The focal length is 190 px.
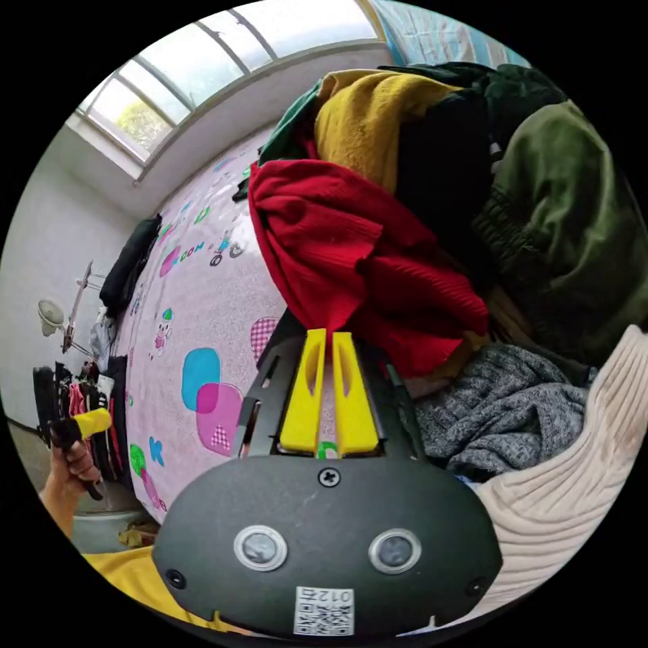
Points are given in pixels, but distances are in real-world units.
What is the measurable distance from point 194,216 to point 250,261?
53.5 centimetres

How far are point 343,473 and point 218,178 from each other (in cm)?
106.1

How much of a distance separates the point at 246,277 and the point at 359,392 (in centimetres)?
30.2

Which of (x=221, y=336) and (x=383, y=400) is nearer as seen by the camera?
(x=383, y=400)

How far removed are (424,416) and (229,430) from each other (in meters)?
0.256

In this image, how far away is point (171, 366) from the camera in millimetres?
323

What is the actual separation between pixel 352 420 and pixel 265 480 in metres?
0.037

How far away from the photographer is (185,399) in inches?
11.13

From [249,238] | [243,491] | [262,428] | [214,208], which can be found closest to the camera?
[243,491]

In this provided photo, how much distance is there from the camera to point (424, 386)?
170 mm

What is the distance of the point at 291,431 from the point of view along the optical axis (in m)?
0.061

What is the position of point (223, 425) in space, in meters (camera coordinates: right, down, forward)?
(-0.156, 0.145, 0.240)

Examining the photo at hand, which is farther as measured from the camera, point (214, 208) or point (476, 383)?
point (214, 208)

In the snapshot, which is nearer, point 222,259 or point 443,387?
point 443,387

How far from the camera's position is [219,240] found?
0.389 metres

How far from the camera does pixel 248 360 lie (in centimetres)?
25.7

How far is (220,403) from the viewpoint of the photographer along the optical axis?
0.253 metres

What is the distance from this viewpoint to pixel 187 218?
1.880 feet

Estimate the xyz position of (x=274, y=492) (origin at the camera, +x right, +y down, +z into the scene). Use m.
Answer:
(-0.014, 0.044, 0.039)

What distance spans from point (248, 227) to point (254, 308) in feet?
0.698

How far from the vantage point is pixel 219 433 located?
0.238m

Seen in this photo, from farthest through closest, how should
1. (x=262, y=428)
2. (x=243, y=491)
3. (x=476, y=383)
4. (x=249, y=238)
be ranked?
1. (x=249, y=238)
2. (x=476, y=383)
3. (x=262, y=428)
4. (x=243, y=491)

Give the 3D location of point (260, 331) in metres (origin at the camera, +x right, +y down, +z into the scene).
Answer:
(-0.095, 0.003, 0.264)
